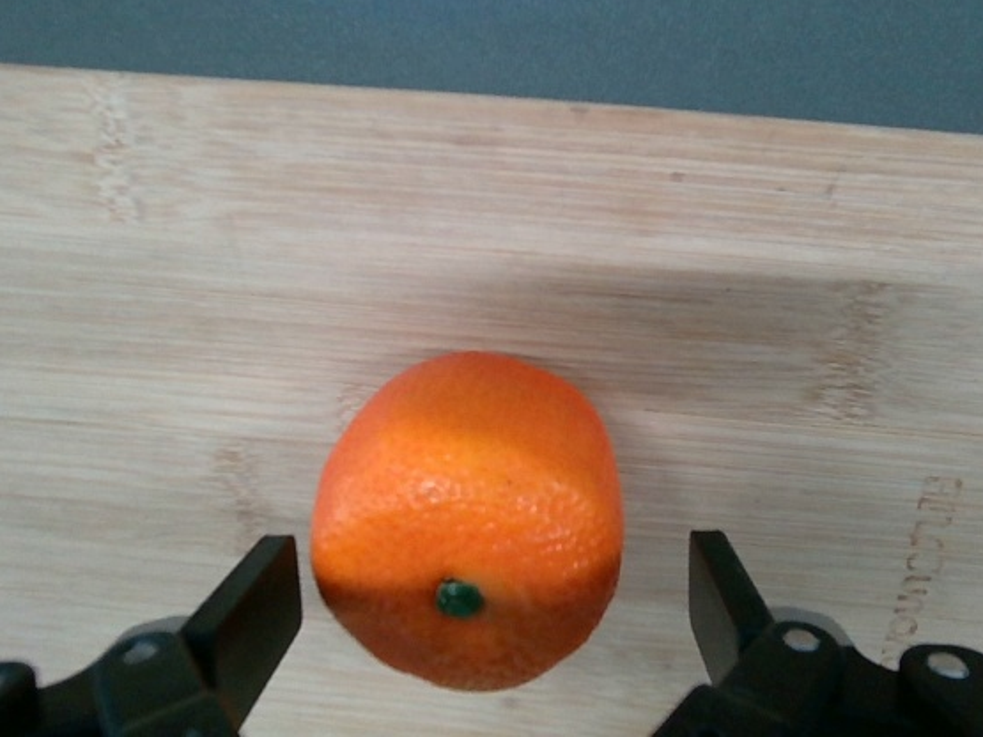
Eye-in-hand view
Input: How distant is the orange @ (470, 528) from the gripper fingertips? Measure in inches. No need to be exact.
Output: 2 inches
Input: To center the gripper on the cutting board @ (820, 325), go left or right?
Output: right
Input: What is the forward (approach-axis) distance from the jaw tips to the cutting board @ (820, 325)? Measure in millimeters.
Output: 8 millimeters
